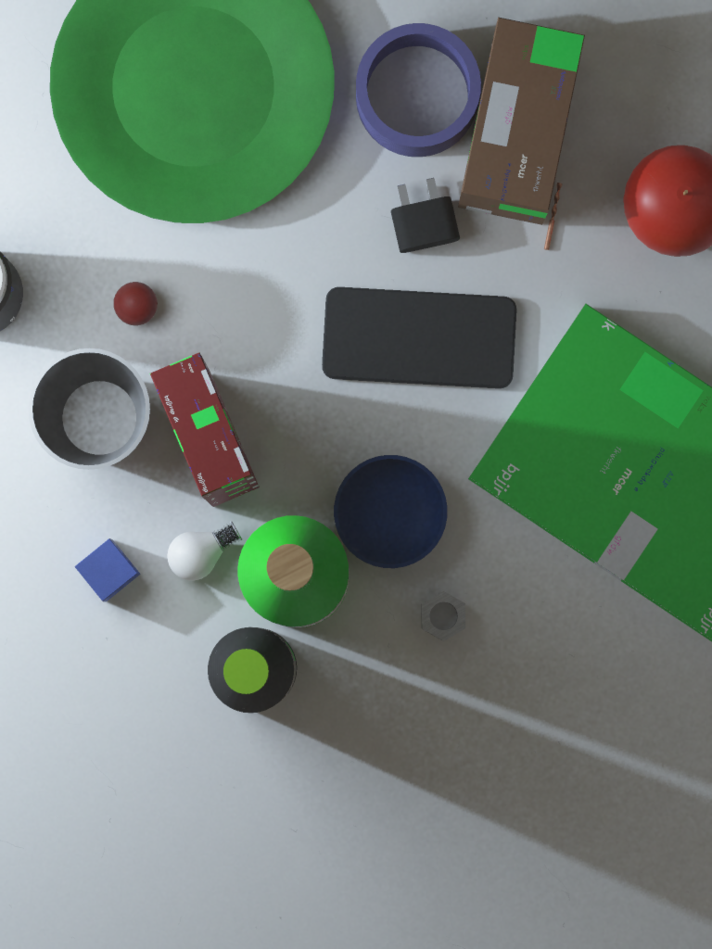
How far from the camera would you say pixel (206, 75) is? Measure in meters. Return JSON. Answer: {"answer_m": 2.33}
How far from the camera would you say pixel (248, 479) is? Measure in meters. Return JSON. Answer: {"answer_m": 2.17}
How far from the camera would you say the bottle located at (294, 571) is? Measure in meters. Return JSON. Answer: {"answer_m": 2.01}
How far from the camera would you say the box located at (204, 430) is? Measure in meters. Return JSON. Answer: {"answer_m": 2.14}
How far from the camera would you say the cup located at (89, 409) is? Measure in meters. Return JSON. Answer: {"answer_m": 2.31}
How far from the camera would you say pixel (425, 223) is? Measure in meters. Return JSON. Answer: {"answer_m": 2.30}
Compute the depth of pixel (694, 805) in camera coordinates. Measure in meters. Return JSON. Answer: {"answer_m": 2.30}
